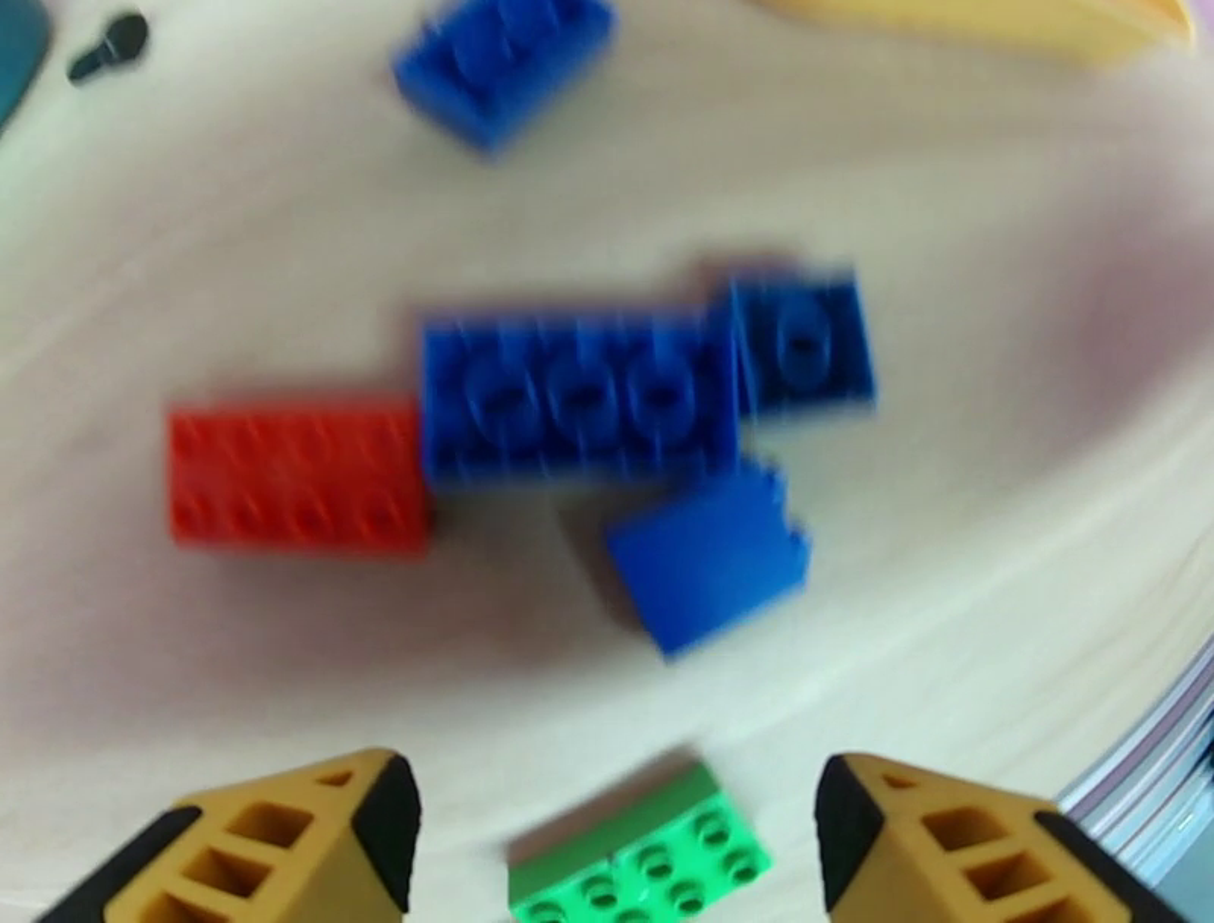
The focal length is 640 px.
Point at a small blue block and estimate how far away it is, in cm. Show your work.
Location: (706, 559)
Edges: (632, 597), (785, 520)
Size in the image = √((785 - 632)² + (597 - 520)²) = 171 px
Physical size ≈ 3.8 cm
Distance = focal length × physical size / size in the image = 640 × 3.8 / 171 = 14.2 cm
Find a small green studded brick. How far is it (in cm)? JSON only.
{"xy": [680, 850], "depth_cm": 13.4}
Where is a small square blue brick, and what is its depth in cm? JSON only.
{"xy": [803, 340], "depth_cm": 13.4}
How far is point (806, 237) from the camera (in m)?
0.153
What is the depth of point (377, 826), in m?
0.070
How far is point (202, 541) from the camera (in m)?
0.118
